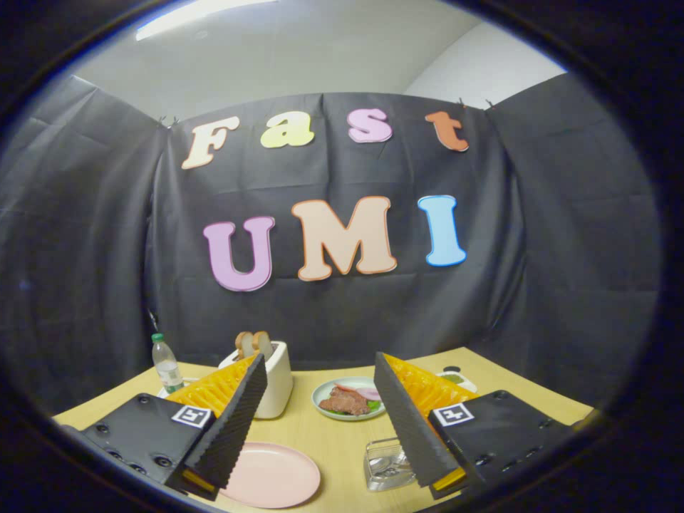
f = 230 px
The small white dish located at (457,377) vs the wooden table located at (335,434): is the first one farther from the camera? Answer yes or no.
yes
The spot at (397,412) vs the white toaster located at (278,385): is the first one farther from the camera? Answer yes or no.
no
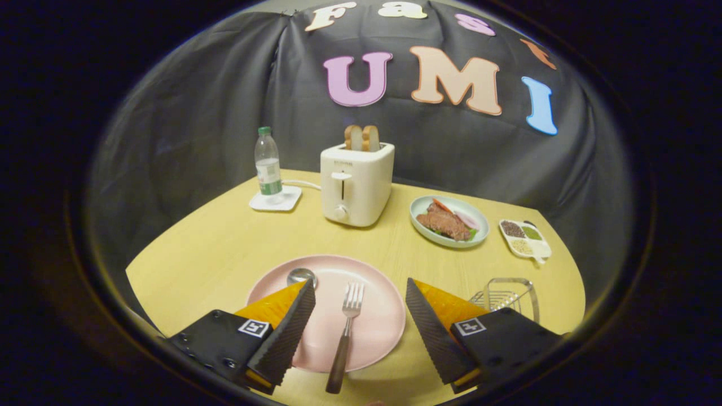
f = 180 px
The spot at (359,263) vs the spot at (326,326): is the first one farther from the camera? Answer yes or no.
yes
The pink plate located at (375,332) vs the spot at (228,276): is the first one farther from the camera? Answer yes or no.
no
